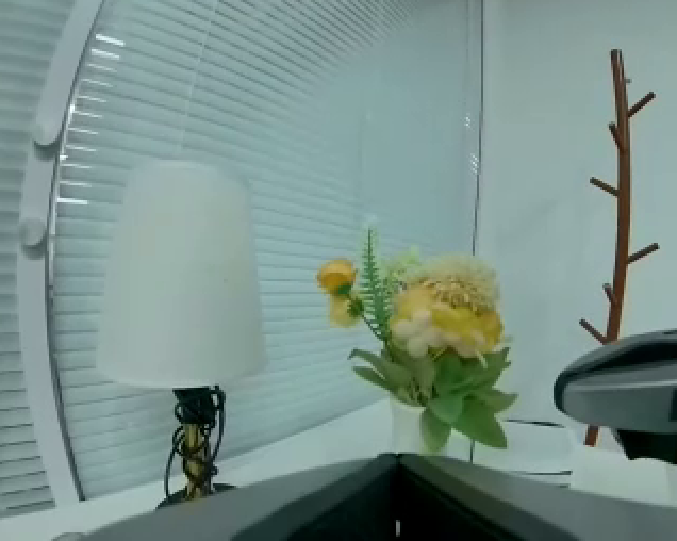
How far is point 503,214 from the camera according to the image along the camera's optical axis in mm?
990

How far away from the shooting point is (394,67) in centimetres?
70.6

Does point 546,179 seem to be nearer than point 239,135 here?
No

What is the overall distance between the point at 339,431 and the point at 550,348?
0.762 m

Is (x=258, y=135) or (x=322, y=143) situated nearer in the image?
(x=258, y=135)

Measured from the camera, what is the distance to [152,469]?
384 mm

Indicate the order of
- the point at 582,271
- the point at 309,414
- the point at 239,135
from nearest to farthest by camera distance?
the point at 239,135 < the point at 309,414 < the point at 582,271

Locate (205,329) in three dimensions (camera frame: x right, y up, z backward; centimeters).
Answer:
(-9.9, -4.2, -23.2)

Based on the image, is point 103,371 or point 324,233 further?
point 324,233

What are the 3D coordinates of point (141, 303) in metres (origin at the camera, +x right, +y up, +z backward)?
(-0.141, -0.022, -0.217)

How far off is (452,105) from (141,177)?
94.0 cm

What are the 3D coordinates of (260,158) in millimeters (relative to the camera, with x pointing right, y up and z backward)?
(-125, 177, -501)

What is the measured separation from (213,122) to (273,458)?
1.683 ft

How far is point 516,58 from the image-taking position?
955 mm

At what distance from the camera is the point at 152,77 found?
1.234 feet

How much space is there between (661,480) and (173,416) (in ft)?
2.470

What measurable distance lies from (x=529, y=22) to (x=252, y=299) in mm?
1392

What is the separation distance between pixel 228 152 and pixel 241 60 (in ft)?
0.502

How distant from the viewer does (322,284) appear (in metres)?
0.287

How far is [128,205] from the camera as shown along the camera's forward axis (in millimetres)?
232

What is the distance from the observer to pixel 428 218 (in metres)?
0.836

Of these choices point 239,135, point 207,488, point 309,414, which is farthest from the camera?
point 309,414

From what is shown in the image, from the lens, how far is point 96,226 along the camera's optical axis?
1.153ft
